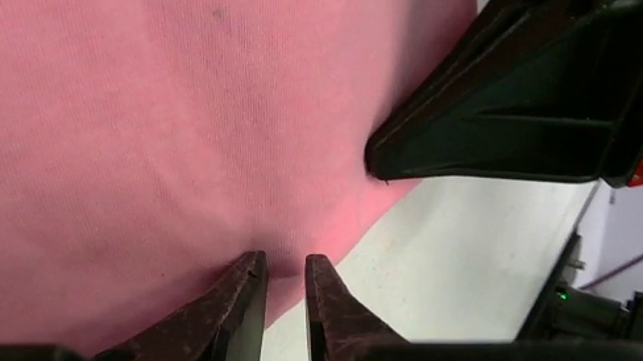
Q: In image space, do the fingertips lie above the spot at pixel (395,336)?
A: yes
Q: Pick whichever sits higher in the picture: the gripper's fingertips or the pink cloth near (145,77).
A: the pink cloth near (145,77)
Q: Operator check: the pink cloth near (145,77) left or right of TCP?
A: left
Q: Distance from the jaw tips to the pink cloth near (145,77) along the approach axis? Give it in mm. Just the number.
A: 12
